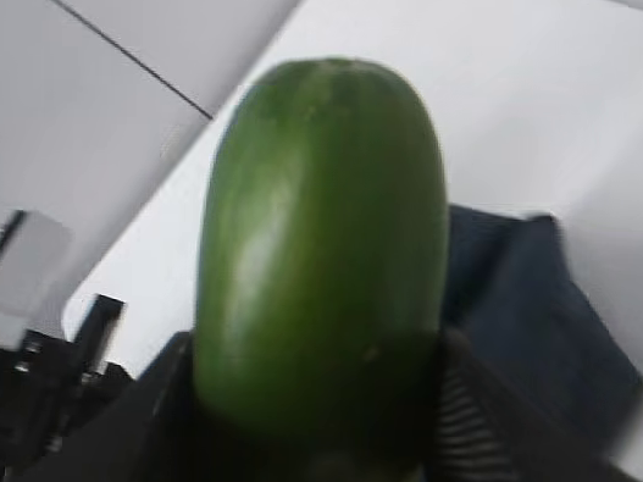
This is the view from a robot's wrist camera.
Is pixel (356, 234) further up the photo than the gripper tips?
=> Yes.
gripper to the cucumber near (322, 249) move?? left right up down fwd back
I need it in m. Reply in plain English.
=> The gripper-frame move from the fingertips to the cucumber near (322, 249) is 0.001 m right, 0.038 m up and 0.025 m back.
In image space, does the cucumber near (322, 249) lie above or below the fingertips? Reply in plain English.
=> In the shot, the cucumber near (322, 249) is above the fingertips.
